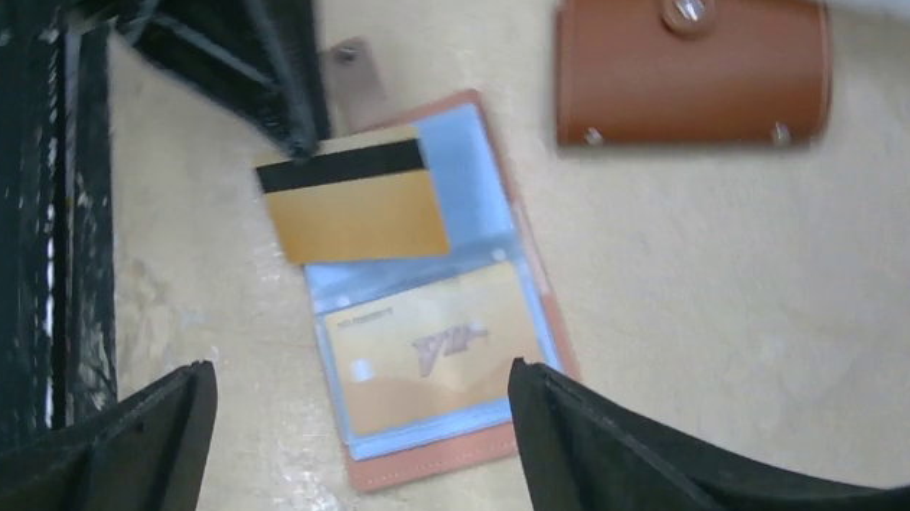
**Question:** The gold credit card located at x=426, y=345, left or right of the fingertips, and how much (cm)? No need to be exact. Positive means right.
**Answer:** +3

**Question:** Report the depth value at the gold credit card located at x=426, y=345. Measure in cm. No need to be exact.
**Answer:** 27

